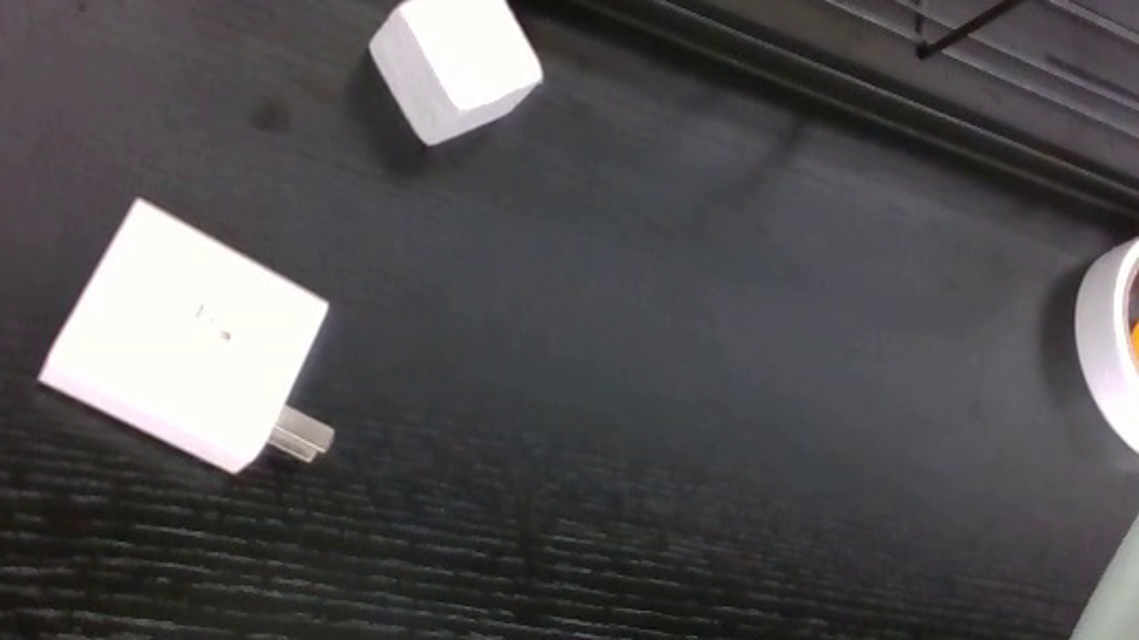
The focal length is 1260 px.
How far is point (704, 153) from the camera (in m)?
0.448
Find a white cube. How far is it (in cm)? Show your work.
Location: (453, 57)
Opposite edges: (389, 94), (517, 24)
Size in pixels = √((517 - 389)² + (94 - 24)²) = 146 px
Real size ≈ 4.5 cm
Distance from the camera = focal length × real size / size in pixels = 1260 × 4.5 / 146 = 38.8 cm
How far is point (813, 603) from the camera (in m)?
0.422
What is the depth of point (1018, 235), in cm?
51.4
